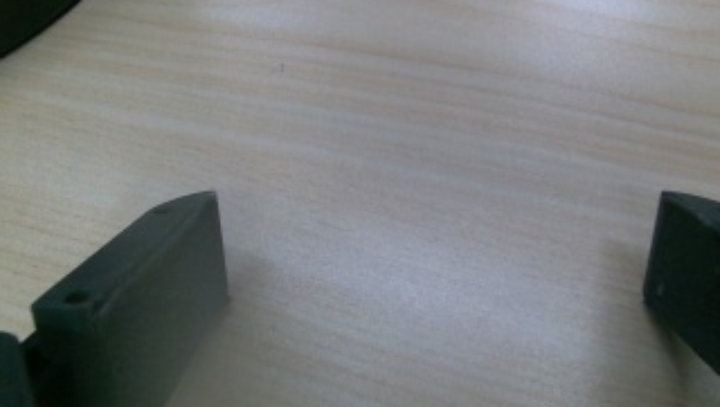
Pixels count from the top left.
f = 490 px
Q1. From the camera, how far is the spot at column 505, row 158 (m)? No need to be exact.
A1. 0.12 m

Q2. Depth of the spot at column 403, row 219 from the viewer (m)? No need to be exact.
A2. 0.11 m

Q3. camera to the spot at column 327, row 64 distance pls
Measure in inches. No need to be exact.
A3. 5 in

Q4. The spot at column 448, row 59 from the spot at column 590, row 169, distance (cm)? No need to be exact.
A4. 5 cm

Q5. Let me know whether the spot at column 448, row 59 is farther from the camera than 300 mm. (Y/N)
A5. N

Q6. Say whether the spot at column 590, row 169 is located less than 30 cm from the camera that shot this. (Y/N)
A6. Y

